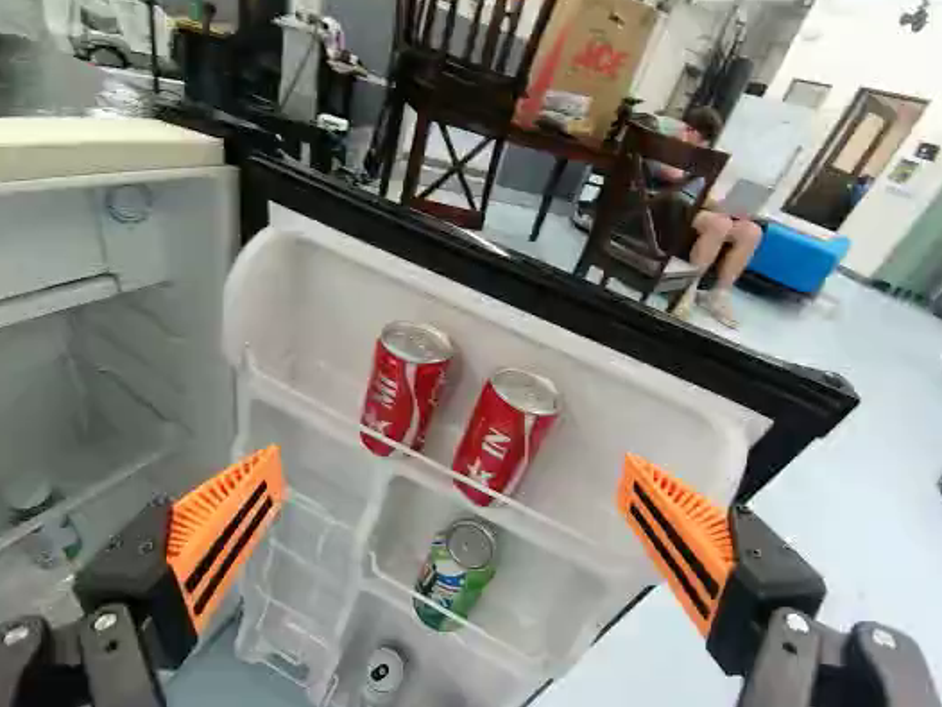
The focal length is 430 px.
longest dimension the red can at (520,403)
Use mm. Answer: 88mm
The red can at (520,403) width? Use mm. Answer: 51mm
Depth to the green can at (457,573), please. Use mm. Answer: 378mm
